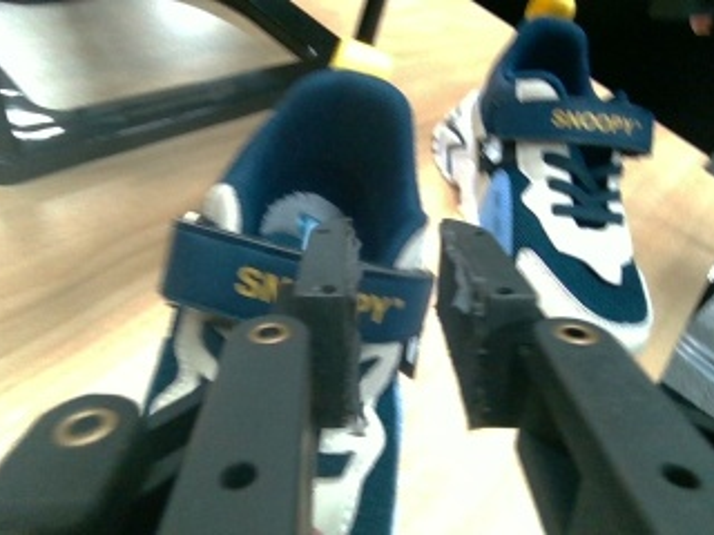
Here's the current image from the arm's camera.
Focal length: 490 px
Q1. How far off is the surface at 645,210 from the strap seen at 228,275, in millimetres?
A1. 373

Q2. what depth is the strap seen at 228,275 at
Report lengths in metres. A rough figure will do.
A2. 0.12

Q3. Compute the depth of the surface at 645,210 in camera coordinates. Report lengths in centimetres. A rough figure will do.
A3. 38

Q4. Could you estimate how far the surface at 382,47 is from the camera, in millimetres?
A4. 431

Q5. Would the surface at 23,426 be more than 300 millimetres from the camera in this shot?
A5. No

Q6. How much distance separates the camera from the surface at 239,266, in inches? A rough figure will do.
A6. 5

